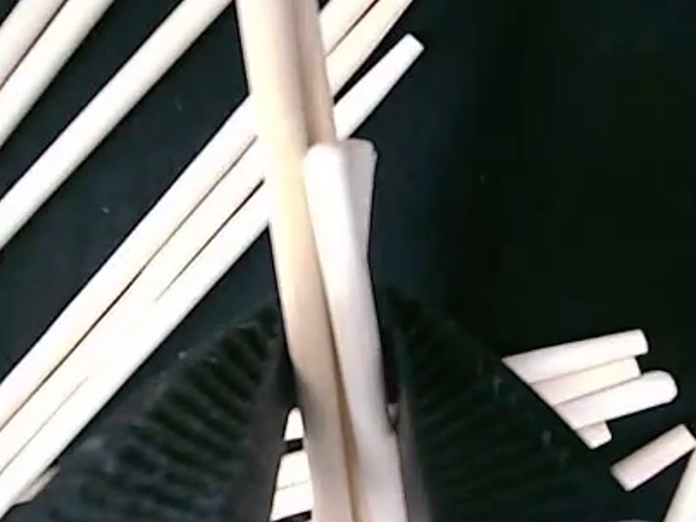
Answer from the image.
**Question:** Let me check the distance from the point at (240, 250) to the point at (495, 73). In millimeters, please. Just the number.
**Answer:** 58

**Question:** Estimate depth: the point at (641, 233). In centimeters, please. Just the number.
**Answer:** 14.0

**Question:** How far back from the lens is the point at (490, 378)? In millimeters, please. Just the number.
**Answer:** 110

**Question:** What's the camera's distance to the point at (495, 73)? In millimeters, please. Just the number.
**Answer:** 135

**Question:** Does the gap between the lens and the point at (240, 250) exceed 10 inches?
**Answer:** no

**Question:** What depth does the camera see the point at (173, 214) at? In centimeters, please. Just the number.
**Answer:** 14.9

